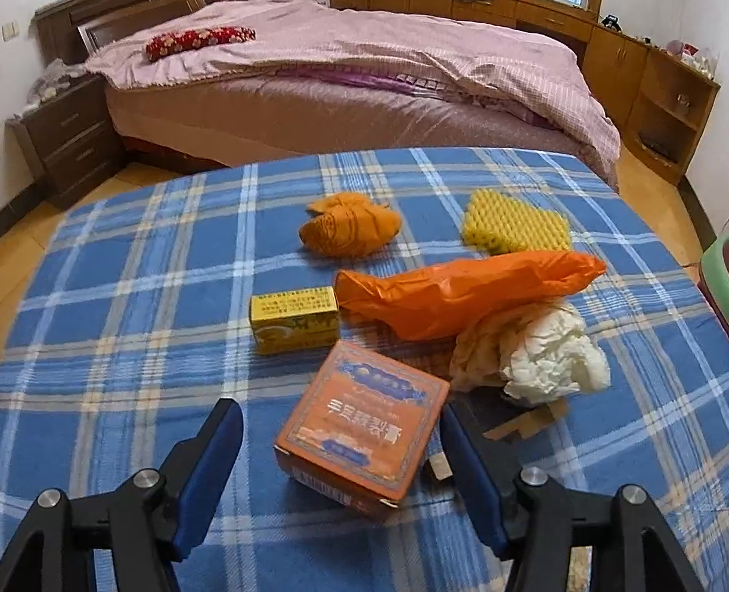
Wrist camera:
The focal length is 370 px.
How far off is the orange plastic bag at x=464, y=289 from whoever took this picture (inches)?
6 inches
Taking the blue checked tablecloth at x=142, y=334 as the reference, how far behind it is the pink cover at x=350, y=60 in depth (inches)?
24 inches
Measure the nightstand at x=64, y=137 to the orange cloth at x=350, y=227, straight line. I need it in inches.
64 inches
